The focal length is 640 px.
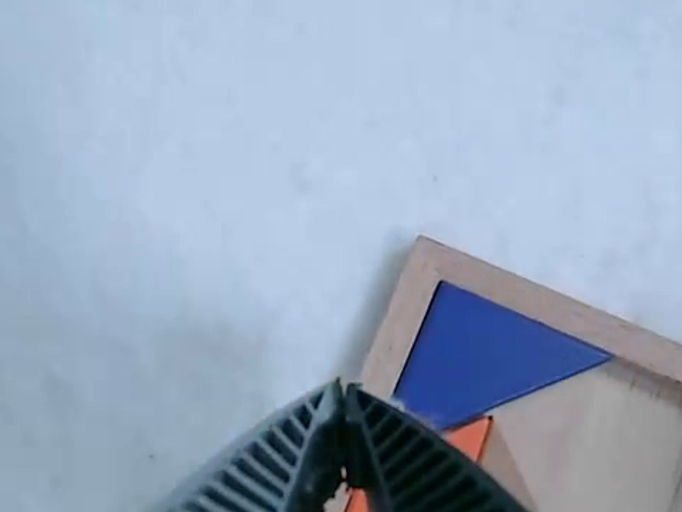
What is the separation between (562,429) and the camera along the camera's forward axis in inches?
6.32

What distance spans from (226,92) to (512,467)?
128 mm

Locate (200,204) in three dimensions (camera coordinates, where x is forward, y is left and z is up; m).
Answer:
(0.179, 0.038, 0.014)

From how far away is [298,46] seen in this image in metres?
0.189

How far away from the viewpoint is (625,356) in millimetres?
162

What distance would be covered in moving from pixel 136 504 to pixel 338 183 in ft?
0.320

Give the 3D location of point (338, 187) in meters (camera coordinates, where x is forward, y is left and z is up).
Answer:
(0.179, 0.001, 0.019)

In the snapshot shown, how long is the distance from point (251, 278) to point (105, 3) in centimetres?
9.1

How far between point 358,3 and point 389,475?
141mm

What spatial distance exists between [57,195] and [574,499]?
0.158 meters

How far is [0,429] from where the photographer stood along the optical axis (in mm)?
165

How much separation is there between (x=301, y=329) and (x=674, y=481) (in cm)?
10.3

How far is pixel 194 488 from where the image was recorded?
96 mm

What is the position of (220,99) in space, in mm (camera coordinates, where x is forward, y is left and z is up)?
(186, 34, 44)

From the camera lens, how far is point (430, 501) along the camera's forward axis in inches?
3.69

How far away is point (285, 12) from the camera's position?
19.1cm

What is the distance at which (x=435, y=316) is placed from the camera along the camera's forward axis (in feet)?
0.553

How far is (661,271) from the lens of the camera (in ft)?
0.569
